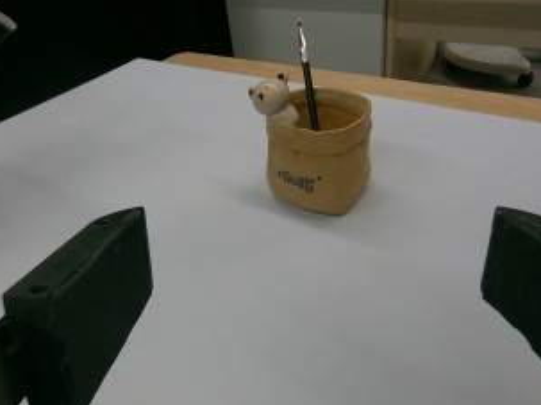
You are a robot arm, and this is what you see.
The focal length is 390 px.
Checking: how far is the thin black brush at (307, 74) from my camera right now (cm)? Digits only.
30.5
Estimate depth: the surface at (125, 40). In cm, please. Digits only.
148.5
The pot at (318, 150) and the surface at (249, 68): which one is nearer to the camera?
pot at (318, 150)
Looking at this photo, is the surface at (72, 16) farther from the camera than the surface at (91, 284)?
yes
